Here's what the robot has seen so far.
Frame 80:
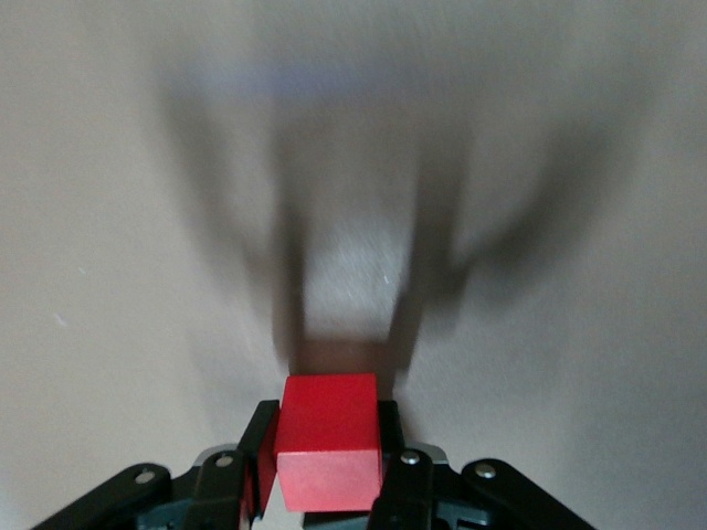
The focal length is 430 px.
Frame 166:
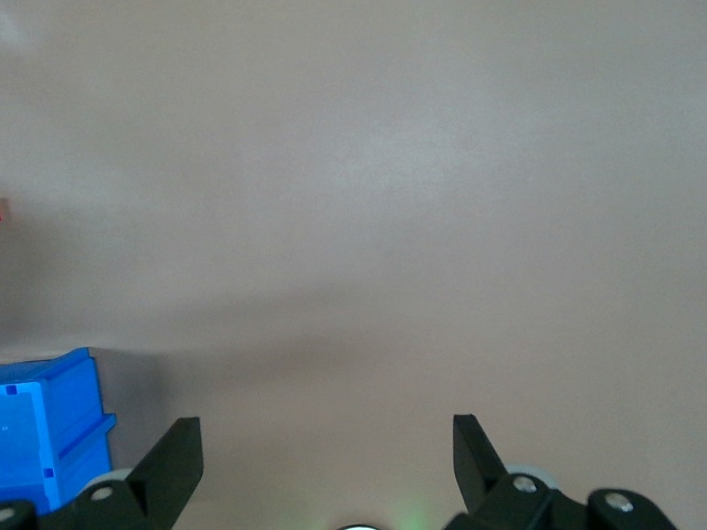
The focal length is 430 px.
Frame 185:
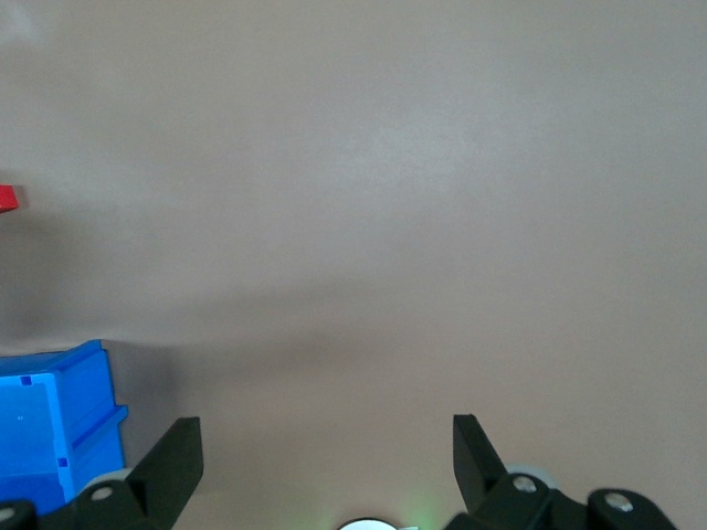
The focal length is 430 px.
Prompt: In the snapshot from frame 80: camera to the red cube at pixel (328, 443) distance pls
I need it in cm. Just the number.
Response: 13.9

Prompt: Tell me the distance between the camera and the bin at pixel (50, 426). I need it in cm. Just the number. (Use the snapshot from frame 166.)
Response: 56.0

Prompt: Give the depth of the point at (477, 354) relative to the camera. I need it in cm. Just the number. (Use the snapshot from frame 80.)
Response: 16.1

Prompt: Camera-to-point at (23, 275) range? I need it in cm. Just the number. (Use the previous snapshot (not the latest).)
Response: 67.3

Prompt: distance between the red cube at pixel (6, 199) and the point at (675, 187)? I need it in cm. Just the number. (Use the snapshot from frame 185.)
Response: 103.2

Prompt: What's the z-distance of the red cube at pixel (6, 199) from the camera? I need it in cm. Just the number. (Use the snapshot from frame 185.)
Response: 64.6

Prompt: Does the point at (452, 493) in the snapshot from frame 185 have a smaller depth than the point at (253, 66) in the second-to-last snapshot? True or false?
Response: false

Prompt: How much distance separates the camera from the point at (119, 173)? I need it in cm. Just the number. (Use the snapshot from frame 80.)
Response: 13.5

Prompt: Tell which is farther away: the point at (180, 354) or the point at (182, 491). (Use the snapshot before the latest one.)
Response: point at (180, 354)

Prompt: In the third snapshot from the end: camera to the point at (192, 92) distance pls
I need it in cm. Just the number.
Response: 12.0

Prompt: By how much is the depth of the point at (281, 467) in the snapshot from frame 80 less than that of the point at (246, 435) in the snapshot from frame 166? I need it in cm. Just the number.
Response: 57.6

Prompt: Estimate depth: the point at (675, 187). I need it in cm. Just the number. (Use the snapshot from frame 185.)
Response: 65.9

